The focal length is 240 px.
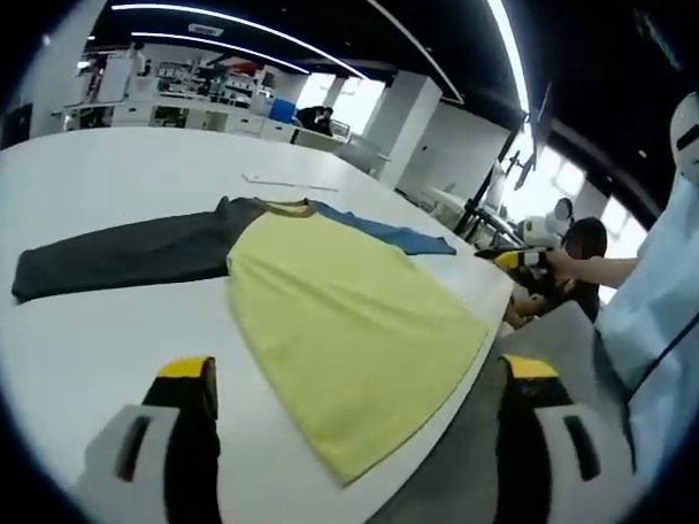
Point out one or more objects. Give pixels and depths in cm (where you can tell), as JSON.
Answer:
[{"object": "wide white table", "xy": [102, 174]}, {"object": "dark grey sleeve", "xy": [120, 255]}, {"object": "long-sleeved shirt", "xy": [321, 299], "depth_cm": 28.4}]

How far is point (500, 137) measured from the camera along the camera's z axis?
367.1 cm

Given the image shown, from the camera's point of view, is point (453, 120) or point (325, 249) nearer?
point (325, 249)

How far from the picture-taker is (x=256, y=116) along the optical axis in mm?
2087

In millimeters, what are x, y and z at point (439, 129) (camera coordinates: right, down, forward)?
(1944, -2874, 4426)

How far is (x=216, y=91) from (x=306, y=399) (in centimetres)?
630.0

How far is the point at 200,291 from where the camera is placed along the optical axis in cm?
21.5

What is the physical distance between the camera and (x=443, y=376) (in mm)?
251

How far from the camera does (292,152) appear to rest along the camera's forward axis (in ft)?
3.085

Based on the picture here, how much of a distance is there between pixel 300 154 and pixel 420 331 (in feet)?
3.001

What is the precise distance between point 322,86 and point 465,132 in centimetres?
402.9

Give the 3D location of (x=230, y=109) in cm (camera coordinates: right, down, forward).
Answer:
(-133.0, -167.5, 205.6)

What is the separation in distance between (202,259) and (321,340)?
16.7cm

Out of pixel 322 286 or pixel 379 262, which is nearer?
pixel 322 286

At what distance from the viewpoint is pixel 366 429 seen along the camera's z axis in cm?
16.7

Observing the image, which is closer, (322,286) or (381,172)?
(322,286)

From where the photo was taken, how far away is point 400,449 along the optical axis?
0.158 meters

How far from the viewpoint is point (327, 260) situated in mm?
361
